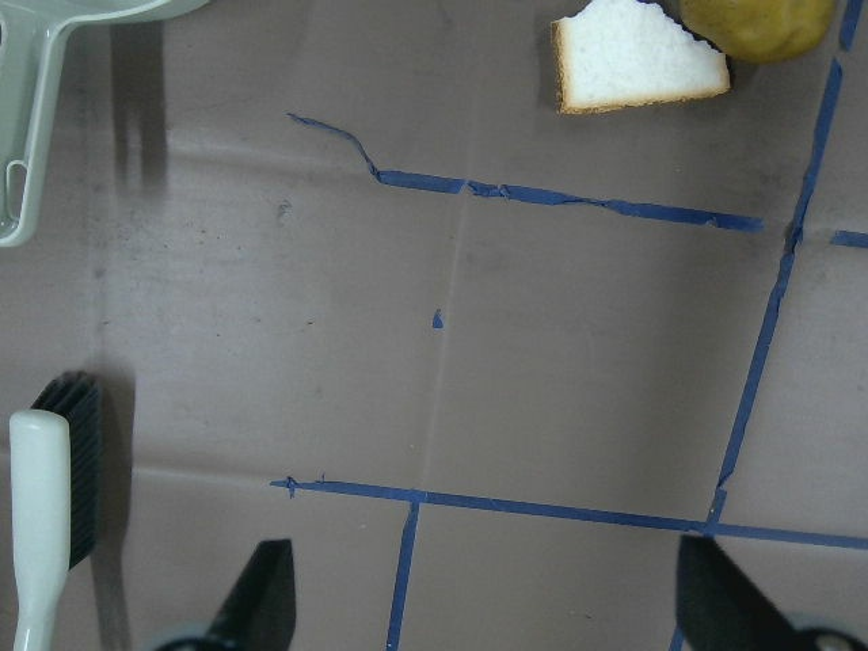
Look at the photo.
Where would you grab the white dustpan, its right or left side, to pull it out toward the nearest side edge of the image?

Left

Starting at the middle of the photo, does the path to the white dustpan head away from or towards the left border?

Towards

